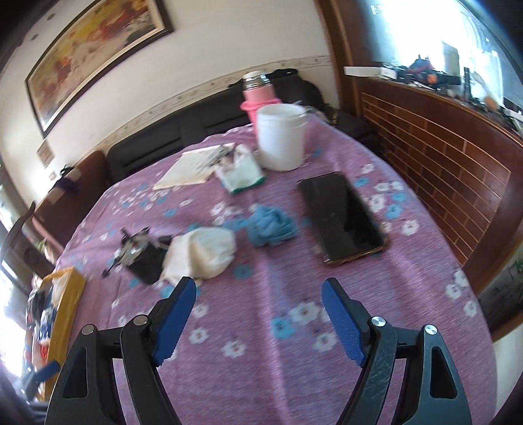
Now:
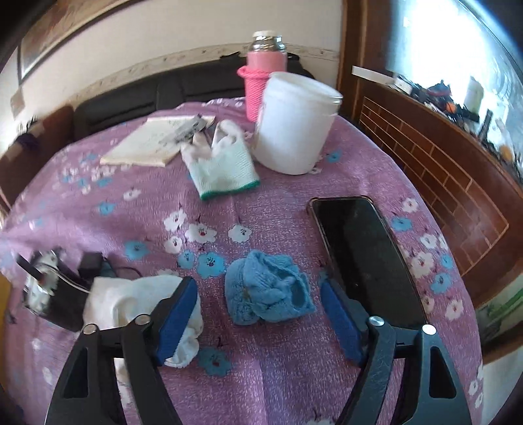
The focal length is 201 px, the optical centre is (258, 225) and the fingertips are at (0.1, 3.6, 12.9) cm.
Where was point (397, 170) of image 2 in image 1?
[360, 148]
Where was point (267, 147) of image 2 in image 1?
[268, 157]
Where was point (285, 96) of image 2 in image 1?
[269, 123]
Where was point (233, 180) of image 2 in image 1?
[249, 180]
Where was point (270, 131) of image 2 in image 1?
[266, 146]
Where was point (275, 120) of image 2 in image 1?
[267, 139]
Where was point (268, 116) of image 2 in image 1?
[263, 137]
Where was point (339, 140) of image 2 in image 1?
[319, 139]
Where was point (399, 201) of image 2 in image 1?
[360, 168]
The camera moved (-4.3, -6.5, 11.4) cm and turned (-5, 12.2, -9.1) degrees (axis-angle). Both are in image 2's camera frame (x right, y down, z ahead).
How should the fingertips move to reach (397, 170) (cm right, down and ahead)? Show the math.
In image 1: (360, 148)
Lens distortion: too large to triangulate
Estimated depth ~ 19.6 cm
Right of the camera ~ 17.1 cm
Down from the camera ~ -6.7 cm
Offset = (right, down, depth) - fingertips = (17.1, -6.7, 19.6) - (0.1, 3.6, 12.9) = (17.0, -10.3, 6.7) cm
If I closed now, would that point be between the fingertips? no
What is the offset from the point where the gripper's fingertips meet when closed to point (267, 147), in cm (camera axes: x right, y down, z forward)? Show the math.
In image 1: (268, 157)
Lens distortion: small
Without the rotation = (268, 157) rotated by (5, -12.2, 9.1) degrees = (237, 135)
Disparity in x = 237 - 267 = -30 px
Pixels from centre = 237 - 258 = -21 px
Depth = (focal length * move right - pixels from centre * move ahead) / disparity = (201 * (-4.3) - (-21) * 11.4) / (-30) = (-864.3 - (-239.4)) / (-30) = -624.9 / (-30) = 20.8 cm
Right of the camera ~ 1.0 cm
Down from the camera ~ -8.5 cm
Offset = (right, down, depth) - fingertips = (1.0, -8.5, 20.8) - (0.1, 3.6, 12.9) = (0.9, -12.1, 7.9) cm
If I closed now, would that point be between the fingertips? no
